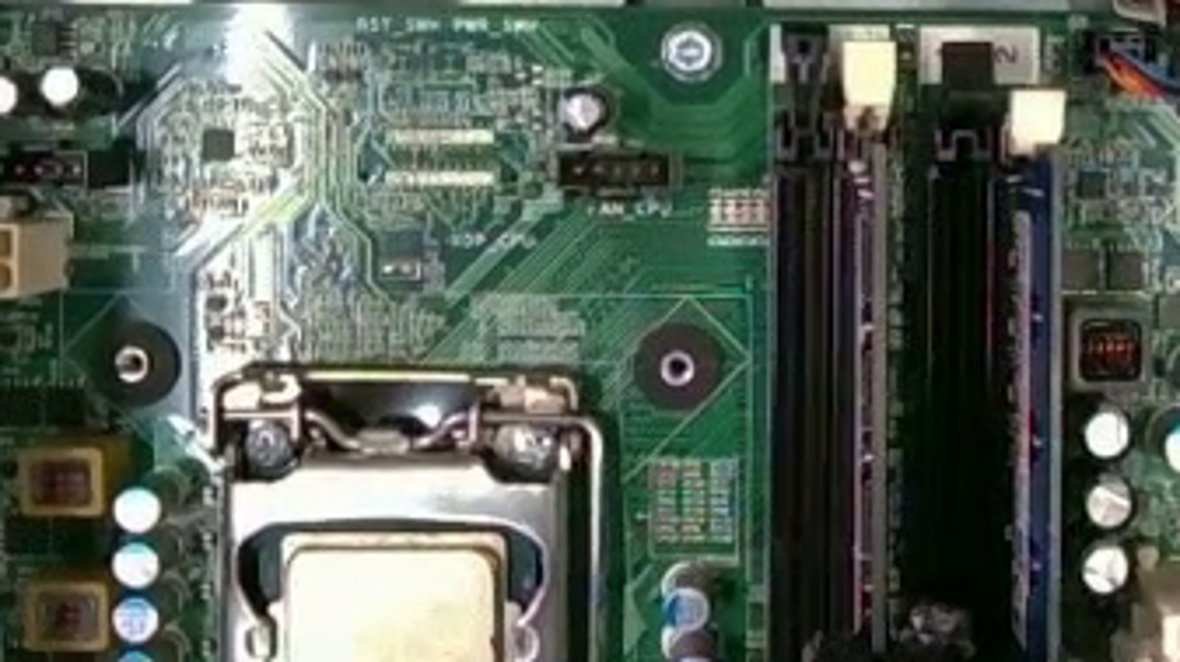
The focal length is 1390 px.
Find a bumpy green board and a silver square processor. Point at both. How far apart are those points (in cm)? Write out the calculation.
Bumpy green board: pixel (337, 194), depth ~ 19.2 cm
Silver square processor: pixel (386, 618), depth ~ 18.6 cm
Gap in the image plane ~ 5.7 cm
Depth gap = 19.2 - 18.6 = 0.6 cm
Straight-line distance = sqrt(gap in the image plane**2 + depth gap**2) = sqrt(5.7**2 + 0.6**2) = 5.7 cm
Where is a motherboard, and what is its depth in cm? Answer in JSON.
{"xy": [260, 439], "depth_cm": 18.8}
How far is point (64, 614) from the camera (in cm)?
18.4
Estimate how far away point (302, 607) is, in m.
0.185
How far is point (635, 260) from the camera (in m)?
0.192
